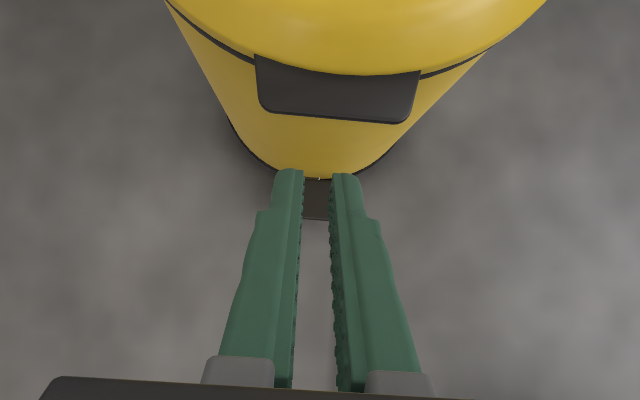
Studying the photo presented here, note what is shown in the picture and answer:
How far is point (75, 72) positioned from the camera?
1.751ft

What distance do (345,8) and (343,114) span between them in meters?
0.04

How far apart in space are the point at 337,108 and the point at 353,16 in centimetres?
3.8

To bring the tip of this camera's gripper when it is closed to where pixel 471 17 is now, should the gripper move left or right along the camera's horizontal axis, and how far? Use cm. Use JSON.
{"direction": "right", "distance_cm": 6.8}

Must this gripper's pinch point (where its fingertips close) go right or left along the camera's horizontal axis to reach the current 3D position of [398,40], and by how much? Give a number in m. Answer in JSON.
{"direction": "right", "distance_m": 0.036}

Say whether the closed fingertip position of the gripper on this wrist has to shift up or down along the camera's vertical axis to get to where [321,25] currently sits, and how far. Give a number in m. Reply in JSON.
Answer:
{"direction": "up", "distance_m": 0.070}

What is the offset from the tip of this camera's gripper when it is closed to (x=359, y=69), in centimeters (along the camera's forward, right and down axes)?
(1.4, 1.9, -5.4)

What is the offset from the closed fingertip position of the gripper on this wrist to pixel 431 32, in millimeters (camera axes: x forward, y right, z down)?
(8, 50, -69)

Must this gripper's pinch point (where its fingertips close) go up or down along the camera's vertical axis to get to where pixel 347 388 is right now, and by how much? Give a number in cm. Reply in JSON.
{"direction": "down", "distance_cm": 4.2}

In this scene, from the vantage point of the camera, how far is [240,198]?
530mm

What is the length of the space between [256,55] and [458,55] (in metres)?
0.09

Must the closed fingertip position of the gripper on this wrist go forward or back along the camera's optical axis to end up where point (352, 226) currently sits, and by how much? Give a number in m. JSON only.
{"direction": "back", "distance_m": 0.043}

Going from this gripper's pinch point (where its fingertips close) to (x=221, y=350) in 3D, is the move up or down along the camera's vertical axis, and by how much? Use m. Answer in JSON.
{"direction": "down", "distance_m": 0.034}

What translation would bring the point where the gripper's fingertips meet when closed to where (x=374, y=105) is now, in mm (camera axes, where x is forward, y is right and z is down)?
(15, 26, -38)

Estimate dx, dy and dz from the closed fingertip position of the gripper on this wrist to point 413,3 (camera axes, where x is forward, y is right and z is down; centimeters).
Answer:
(0.2, 4.1, -7.8)

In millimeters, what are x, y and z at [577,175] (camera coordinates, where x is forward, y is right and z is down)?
(560, 358, -34)

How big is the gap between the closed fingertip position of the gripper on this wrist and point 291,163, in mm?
270

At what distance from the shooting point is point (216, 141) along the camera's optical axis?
53.6 centimetres

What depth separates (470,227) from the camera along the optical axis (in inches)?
21.41

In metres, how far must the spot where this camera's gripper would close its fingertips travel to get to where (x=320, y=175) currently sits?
0.32
